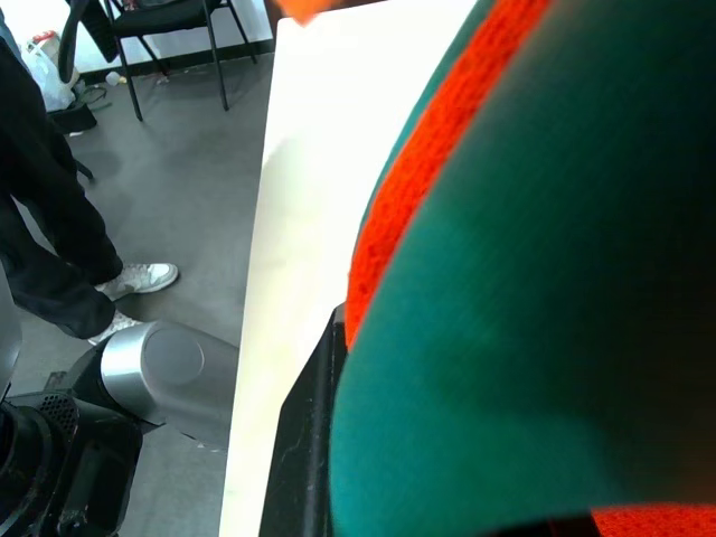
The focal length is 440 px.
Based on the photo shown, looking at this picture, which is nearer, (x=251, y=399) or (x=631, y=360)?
(x=631, y=360)

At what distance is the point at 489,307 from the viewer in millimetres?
56

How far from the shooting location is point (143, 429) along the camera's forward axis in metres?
0.349

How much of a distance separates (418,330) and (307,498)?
0.082ft

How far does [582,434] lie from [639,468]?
0.034 ft

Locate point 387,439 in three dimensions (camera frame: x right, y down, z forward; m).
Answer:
(0.005, 0.023, 0.058)

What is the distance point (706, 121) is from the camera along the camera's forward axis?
0.049 m

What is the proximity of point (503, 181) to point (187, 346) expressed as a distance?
1.149 feet

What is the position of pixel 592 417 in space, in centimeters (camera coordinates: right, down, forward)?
(3.3, 2.0, 5.9)

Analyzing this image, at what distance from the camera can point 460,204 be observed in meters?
0.055

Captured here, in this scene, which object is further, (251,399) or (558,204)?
(251,399)

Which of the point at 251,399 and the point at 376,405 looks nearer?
the point at 376,405

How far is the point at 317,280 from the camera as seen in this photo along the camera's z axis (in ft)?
0.994

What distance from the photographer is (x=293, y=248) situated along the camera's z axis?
32.3 centimetres

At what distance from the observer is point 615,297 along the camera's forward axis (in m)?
0.055

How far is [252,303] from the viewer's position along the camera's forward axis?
30.9cm

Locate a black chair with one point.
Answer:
(168, 24)

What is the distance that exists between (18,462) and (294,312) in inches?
6.52
